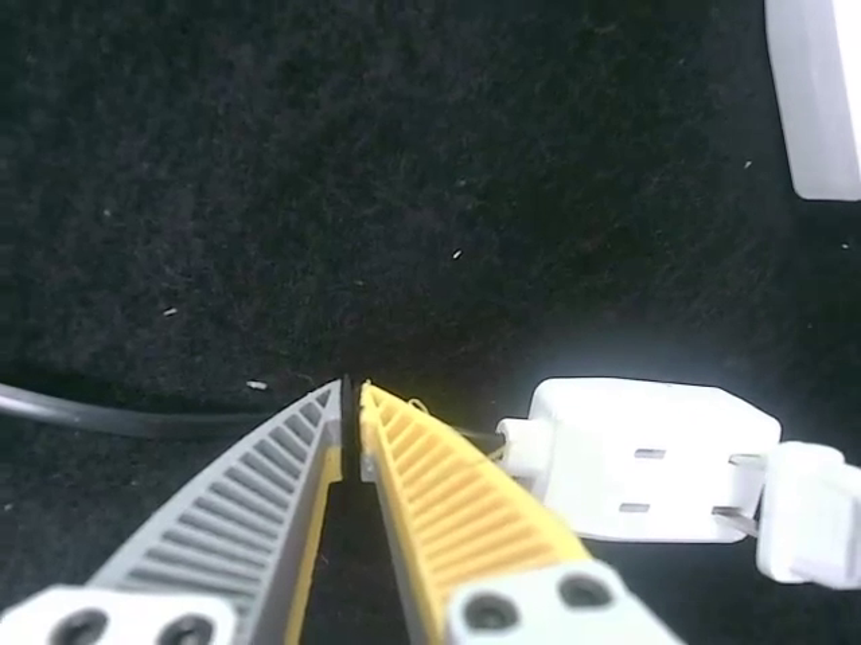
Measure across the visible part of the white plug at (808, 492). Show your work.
Actual span ≈ 2.3 cm
Endpoints: (808, 444), (808, 582)
Apparent span = 582 - 444 = 138 px
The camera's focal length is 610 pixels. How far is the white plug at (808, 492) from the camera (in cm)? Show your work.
Depth = focal length * actual span / apparent span = 610 * 2.3 / 138 = 10.2 cm
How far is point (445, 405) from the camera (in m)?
0.123
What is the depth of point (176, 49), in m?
0.099
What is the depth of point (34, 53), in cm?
9.5
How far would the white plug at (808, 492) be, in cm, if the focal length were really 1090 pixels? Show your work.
Depth = focal length * actual span / apparent span = 1090 * 2.3 / 138 = 18.2 cm
